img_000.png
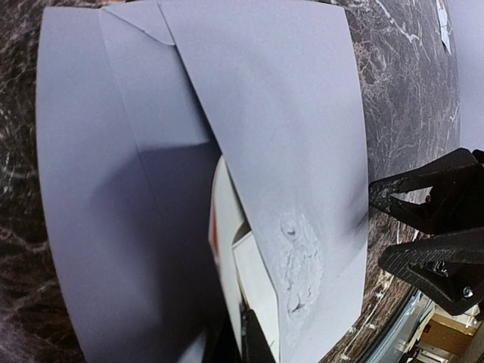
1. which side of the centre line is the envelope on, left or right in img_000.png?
left
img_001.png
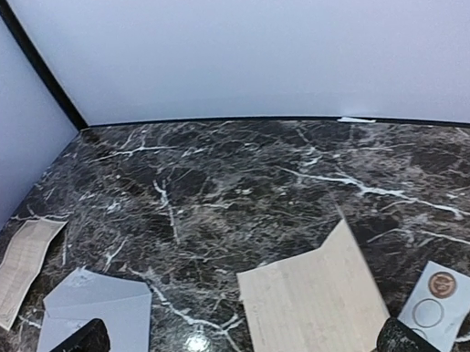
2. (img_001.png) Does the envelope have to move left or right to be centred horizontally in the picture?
right
